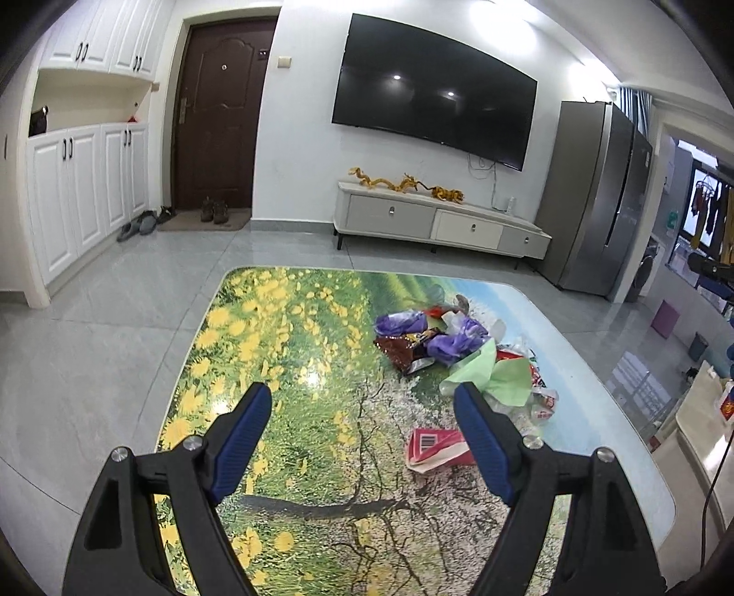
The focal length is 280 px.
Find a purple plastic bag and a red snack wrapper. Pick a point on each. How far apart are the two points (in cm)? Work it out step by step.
Purple plastic bag: at (411, 321), depth ≈ 35.2 cm
Red snack wrapper: at (431, 448), depth ≈ 20.3 cm
Offset across the image ≈ 9.7 cm
Depth offset = 35.2 - 20.3 = 14.9 cm
Total distance = √(offset across the image² + depth offset²) = √(9.7² + 14.9²) = 17.8 cm
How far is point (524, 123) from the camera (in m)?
1.651
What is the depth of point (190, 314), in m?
1.025
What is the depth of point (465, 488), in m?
0.195
